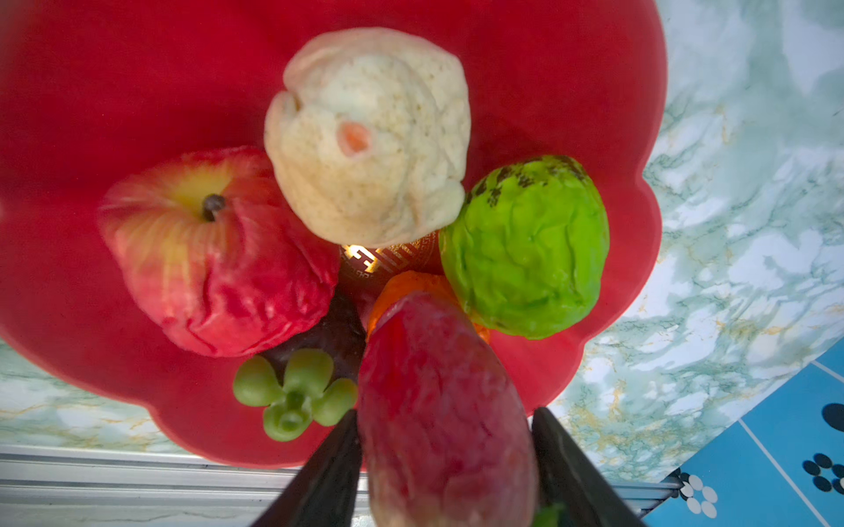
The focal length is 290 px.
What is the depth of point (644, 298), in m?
0.232
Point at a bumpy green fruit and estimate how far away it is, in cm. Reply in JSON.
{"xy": [525, 250], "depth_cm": 10.3}
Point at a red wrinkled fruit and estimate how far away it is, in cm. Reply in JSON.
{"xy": [213, 247], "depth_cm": 8.5}
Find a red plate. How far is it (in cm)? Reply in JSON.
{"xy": [137, 91], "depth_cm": 9.4}
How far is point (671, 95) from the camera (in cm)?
15.9
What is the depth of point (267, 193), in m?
0.097
